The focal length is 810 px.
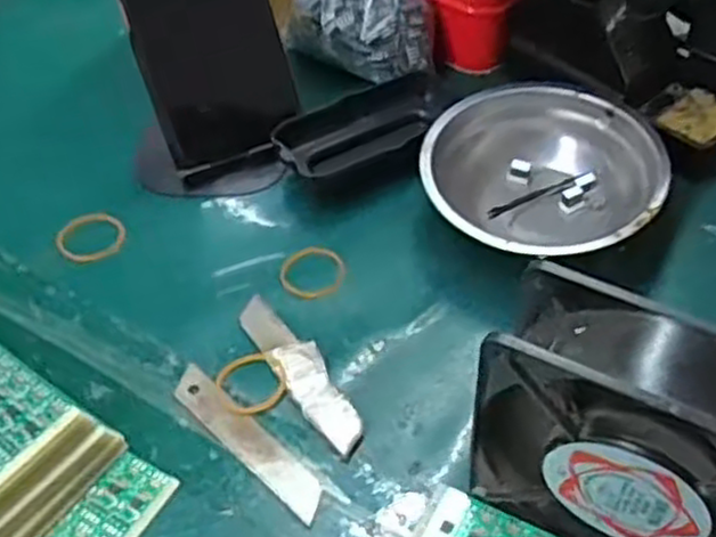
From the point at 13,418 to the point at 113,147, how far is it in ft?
0.690

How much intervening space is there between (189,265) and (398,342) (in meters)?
0.122

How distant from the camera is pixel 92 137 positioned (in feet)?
1.684

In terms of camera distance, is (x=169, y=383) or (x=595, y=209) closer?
(x=169, y=383)

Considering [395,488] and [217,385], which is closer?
[395,488]

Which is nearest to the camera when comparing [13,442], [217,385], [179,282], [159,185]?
[13,442]

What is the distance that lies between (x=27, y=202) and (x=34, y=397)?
169 millimetres

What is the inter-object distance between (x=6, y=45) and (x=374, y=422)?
1.256ft

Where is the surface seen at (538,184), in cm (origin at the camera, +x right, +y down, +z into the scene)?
(10.5, -4.9, 46.4)

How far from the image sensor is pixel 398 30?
49.5cm

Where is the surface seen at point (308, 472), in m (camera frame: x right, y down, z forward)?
(-0.021, 0.090, 0.356)

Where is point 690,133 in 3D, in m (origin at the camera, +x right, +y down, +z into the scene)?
(0.192, -0.078, 0.457)

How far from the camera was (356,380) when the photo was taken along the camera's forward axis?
387 mm

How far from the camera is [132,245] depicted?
0.454 meters

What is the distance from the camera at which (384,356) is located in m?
0.394

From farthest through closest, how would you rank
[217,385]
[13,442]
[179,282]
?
[179,282]
[217,385]
[13,442]

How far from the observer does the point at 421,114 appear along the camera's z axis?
0.493m

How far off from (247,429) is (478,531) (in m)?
0.115

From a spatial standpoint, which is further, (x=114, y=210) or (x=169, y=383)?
(x=114, y=210)

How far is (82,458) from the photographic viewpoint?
0.350 meters

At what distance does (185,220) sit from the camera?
0.462 metres

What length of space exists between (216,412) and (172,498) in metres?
0.044

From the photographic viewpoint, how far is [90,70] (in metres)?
0.553
